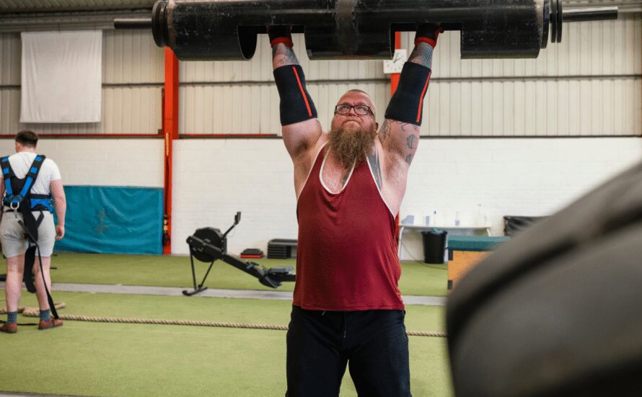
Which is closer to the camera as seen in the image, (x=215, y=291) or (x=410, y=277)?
(x=215, y=291)

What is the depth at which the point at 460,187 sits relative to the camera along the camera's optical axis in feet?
32.0

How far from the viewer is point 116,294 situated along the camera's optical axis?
20.1ft

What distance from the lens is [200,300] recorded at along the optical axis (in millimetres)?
5773

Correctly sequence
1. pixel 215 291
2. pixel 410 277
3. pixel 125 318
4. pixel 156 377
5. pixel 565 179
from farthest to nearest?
pixel 565 179 > pixel 410 277 > pixel 215 291 > pixel 125 318 > pixel 156 377

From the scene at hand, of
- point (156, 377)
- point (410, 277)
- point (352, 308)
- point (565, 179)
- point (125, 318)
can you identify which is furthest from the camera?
point (565, 179)

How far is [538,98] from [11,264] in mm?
8423

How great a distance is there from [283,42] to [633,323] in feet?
6.14

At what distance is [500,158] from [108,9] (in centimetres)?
795

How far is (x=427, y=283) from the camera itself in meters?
7.15

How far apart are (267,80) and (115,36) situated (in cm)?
327

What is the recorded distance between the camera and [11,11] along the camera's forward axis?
11497mm

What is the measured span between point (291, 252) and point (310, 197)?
820 cm

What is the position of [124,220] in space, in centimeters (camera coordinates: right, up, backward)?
(-367, -40, -1071)

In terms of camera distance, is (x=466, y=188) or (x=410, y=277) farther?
(x=466, y=188)

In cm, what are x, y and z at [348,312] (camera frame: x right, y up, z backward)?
(9, -37, -187)

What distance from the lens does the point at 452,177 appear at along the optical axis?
9.78 metres

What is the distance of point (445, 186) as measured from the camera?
980 centimetres

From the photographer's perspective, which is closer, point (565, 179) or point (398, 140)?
point (398, 140)

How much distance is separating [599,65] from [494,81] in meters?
1.74

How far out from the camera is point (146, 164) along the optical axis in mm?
10861

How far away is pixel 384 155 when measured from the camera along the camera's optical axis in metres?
2.05

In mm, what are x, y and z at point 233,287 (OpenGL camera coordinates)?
(-1001, -1022, -6539)
